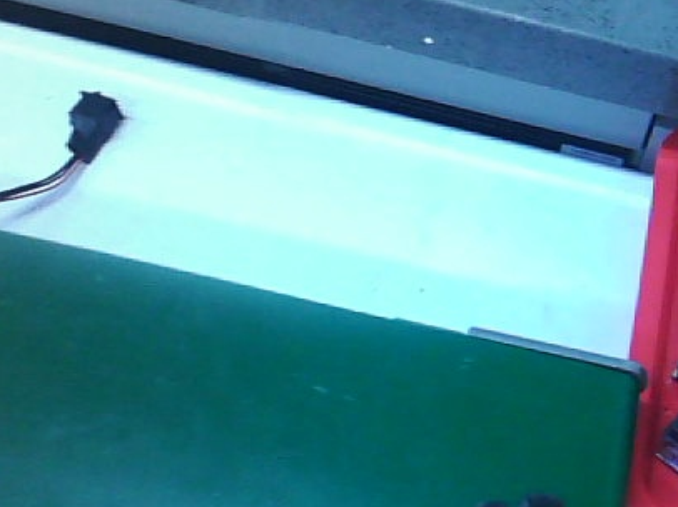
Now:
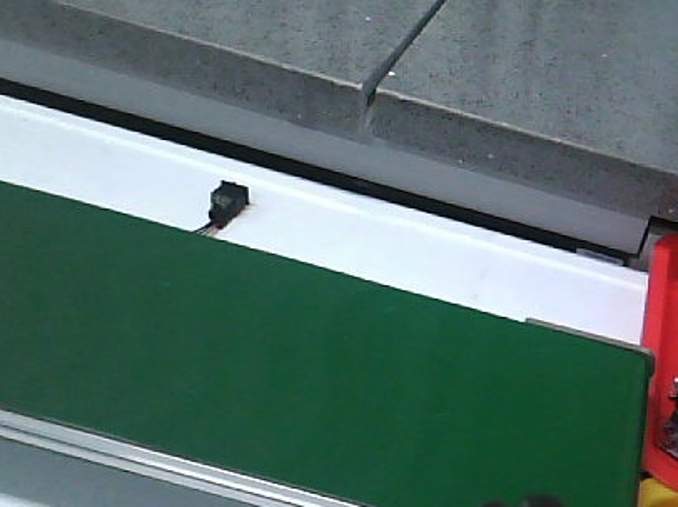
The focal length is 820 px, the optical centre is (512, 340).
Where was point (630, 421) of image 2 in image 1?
[606, 489]
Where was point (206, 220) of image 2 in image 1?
[66, 157]
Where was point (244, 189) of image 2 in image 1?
[112, 102]
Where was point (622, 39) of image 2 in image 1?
out of view
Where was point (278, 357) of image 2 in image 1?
[123, 440]
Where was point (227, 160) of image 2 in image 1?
[92, 48]
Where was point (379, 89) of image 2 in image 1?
out of view
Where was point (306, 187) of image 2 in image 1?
[198, 81]
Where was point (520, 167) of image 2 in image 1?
[472, 54]
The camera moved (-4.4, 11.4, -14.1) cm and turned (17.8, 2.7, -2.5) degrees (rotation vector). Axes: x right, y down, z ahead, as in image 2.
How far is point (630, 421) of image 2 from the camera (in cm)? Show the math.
Match in image 1: (606, 489)
Lens distortion: small
With the camera's turn undone = (606, 489) rotated by (-17.8, -2.7, 2.5) degrees = (562, 780)
Shift in y = 780 − 421 = 359 px
Pixels from centre = 780 − 340 = 440 px
Depth = (focal length × move down − pixels from centre × move ahead) ÷ shift = (820 × 11.4 − 440 × (-14.1)) ÷ 359 = (9348 − (-6204)) ÷ 359 = 15552 ÷ 359 = 43.3 cm
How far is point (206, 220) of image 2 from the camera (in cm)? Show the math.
Match in image 1: (66, 157)
Lens distortion: small
With the camera's turn undone = (66, 157) rotated by (-17.8, -2.7, 2.5) degrees = (29, 393)
Shift in x = 29 − 206 = -177 px
Pixels from centre = 29 − 512 = -483 px
Depth = (focal length × move right − pixels from centre × move ahead) ÷ shift = (820 × (-4.4) − (-483) × (-14.1)) ÷ (-177) = (-3608 − 6810.3) ÷ (-177) = -10418.3 ÷ (-177) = 58.9 cm
